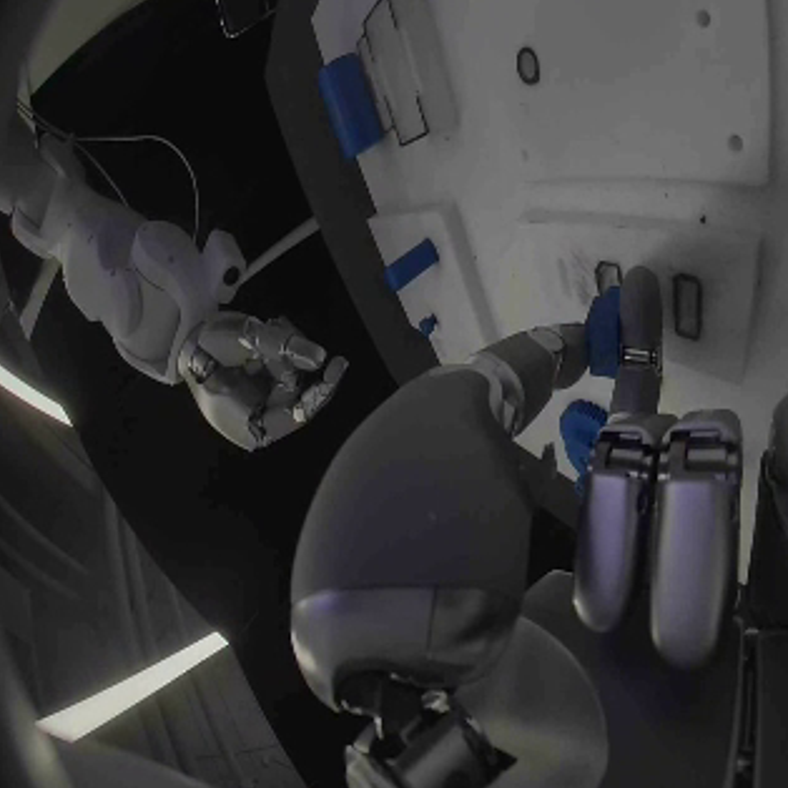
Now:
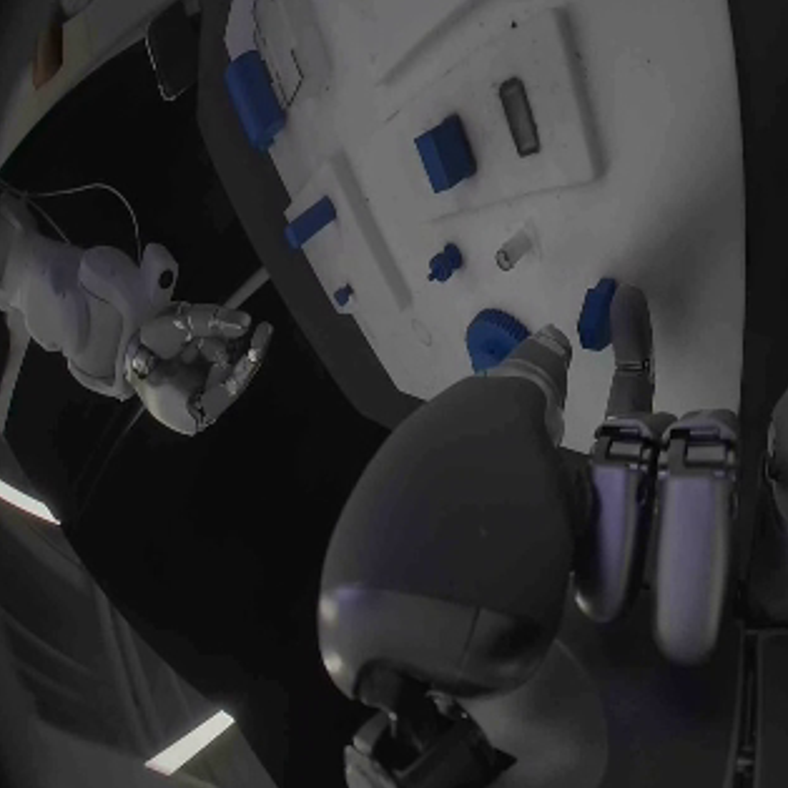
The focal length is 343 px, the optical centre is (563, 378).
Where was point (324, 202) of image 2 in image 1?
[426, 244]
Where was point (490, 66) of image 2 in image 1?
[670, 248]
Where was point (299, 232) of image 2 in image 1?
[399, 276]
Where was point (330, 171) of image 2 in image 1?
[438, 221]
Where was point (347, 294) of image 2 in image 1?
[432, 324]
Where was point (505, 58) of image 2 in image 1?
[689, 252]
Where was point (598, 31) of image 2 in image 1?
[782, 270]
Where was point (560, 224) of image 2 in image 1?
[690, 384]
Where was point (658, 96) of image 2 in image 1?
out of view
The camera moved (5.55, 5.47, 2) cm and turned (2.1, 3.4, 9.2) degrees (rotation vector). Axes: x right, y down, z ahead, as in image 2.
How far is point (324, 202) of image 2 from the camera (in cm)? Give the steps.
In image 1: (426, 244)
Lens distortion: too large to triangulate
Estimated depth ≈ 20.3 cm
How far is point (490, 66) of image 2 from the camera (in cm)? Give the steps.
In image 1: (670, 248)
Lens distortion: too large to triangulate
Estimated depth ≈ 10.8 cm
